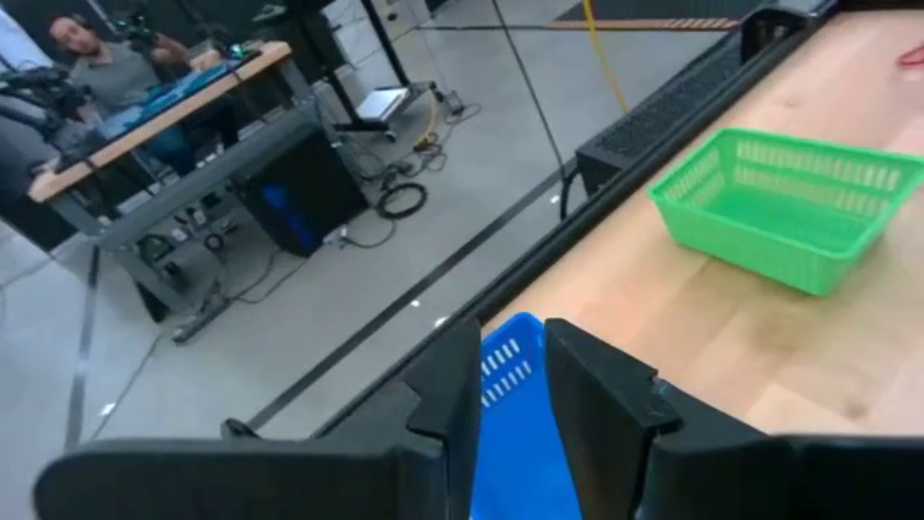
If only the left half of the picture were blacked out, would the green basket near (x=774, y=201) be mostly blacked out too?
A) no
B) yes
A

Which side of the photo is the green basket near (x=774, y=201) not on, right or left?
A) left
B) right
A

